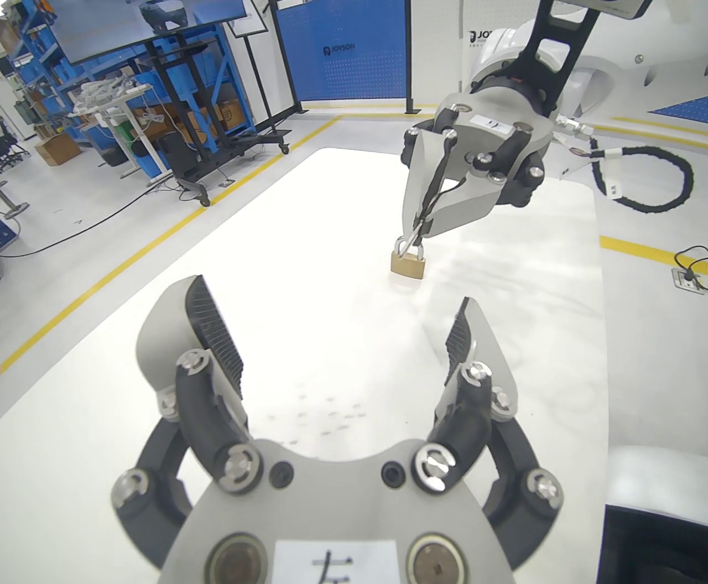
What is the Euclidean distance between the brass padlock at (407, 267) and the point at (310, 144)? Report lengths in m. Round it. The vector from the brass padlock at (407, 267) to the point at (310, 144) has a length of 2.8 m.
Need to know how much deeper the point at (290, 77) is than the brass padlock at (407, 267). Report lengths in m. Round it. Depth-wise, the point at (290, 77) exceeds the brass padlock at (407, 267) by 2.8 m.
What's the straight distance from the point at (203, 129) over to the point at (96, 98)? Report lengths in m. Round it. Measured point to point, the point at (203, 129) and the point at (96, 98) are 1.0 m apart.
From this vantage point, how far off is the point at (96, 98)? Report lengths in m. Round it. Seen from the camera, the point at (96, 98) lies at a depth of 2.2 m.
For this image, determine the depth of the point at (69, 202). Report lengths in m. Round it. The point at (69, 202) appears at a camera distance of 2.8 m.
I'm trying to figure out if the point at (203, 129) or the point at (568, 291) is closer to the camera. Which? Between the point at (203, 129) and the point at (568, 291), the one more in the foreground is the point at (568, 291).
What's the distance to the point at (314, 229) from the camera position? Report lengths in m. Round it. Along the camera's viewing axis, the point at (314, 229) is 0.5 m out.
I want to know how far the point at (310, 144) is from the camera. Report lengths in m. Round it. The depth at the point at (310, 144) is 2.7 m.
